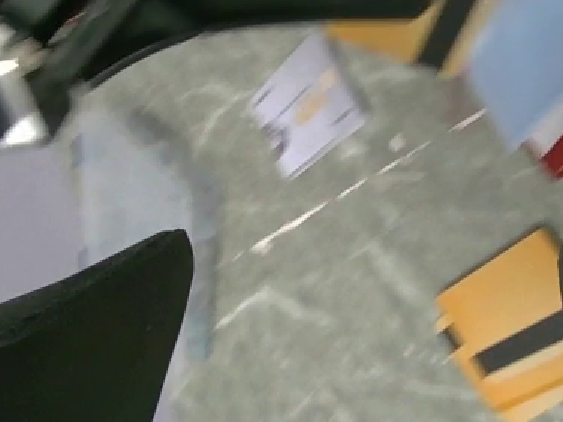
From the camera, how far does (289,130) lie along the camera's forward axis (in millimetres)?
395

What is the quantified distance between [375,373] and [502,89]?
22.1cm

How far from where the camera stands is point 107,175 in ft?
1.77

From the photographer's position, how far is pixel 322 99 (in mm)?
363

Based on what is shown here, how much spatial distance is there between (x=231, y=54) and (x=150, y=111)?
0.425ft

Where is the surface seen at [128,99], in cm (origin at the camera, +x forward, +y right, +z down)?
(55.7, -12.3, -9.2)

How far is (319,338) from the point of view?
1.477 feet

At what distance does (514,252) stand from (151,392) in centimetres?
20.6

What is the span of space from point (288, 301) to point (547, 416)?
0.666 ft

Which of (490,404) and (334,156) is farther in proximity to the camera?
(334,156)

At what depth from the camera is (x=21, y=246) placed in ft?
2.23

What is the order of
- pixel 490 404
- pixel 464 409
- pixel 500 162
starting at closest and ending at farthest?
pixel 500 162, pixel 490 404, pixel 464 409

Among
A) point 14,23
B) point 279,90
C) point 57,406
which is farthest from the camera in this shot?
point 279,90

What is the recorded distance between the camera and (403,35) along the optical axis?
23.0cm

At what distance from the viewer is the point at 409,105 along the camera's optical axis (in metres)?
0.32

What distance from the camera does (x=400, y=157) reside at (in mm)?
337

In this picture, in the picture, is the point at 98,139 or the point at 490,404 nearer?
the point at 490,404

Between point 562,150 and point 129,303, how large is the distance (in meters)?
0.19

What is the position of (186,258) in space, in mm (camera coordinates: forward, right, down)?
(157, -21, 11)

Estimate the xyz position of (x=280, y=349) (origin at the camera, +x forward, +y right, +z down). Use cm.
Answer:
(49.5, 0.1, 10.3)

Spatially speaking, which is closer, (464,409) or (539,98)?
(539,98)

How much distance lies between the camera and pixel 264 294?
1.600ft

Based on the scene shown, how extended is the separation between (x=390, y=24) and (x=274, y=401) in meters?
0.37
